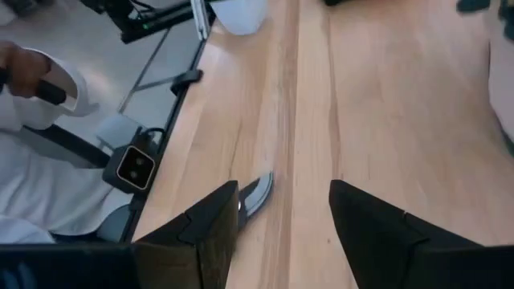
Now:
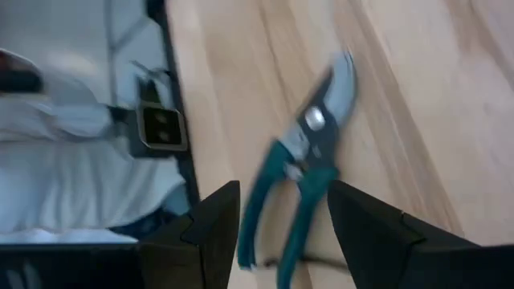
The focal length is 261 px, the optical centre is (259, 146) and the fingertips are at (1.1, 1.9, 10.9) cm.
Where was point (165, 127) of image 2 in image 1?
[137, 169]
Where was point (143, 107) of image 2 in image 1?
[131, 149]
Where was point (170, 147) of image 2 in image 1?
[134, 184]
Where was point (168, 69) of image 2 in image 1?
[165, 131]
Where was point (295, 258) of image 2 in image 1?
out of view
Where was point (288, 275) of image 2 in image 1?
out of view
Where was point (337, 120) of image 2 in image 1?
[247, 214]
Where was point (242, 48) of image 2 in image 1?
[217, 141]
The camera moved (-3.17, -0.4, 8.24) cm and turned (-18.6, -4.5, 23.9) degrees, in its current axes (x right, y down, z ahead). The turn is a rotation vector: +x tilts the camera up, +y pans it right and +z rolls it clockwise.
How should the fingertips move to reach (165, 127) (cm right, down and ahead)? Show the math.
In image 1: (137, 169)
Lens distortion: small
Corrected for the turn = (137, 169) rotated by (18.6, 4.5, -23.9) degrees = (163, 129)
Disparity in x = 163 − 165 = -2 px, too small to triangulate
Estimated depth ≈ 24.0 cm
Right of the camera = (x − centre x) × depth ÷ focal length = (165 − 259) × 24.0 ÷ 261 = -8.6 cm
Down from the camera = (y − centre y) × depth ÷ focal length = (127 − 146) × 24.0 ÷ 261 = -1.7 cm
From the fingertips = (right, down, depth) − fingertips = (-8.6, -1.7, 24.0) − (1.1, 1.9, 10.9) = (-9.7, -3.6, 13.1) cm
Between the fingers? no
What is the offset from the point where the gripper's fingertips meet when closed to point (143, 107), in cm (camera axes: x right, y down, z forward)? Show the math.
In image 1: (131, 149)
Lens distortion: small
Corrected for the turn = (131, 149) rotated by (18.6, 4.5, -23.9) degrees = (148, 114)
Disparity in y = 114 − 107 = 7 px, too small to triangulate
Estimated depth ≈ 23.1 cm
Right of the camera = (x − centre x) × depth ÷ focal length = (143 − 259) × 23.1 ÷ 261 = -10.3 cm
Down from the camera = (y − centre y) × depth ÷ focal length = (107 − 146) × 23.1 ÷ 261 = -3.5 cm
From the fingertips = (right, down, depth) − fingertips = (-10.3, -3.5, 23.1) − (1.1, 1.9, 10.9) = (-11.4, -5.4, 12.2) cm
Between the fingers? no
